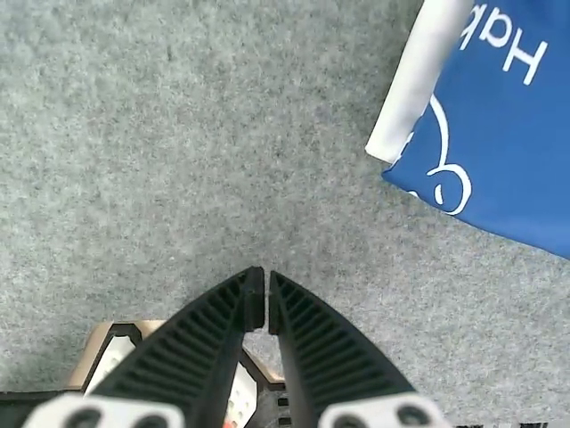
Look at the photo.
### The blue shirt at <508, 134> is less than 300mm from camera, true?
Yes.

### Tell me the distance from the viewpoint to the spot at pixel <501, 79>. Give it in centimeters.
Around 17.6cm.

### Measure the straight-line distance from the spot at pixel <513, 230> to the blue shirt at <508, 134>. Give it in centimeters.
Around 4.7cm.

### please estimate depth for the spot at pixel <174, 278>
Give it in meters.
Around 0.241m.

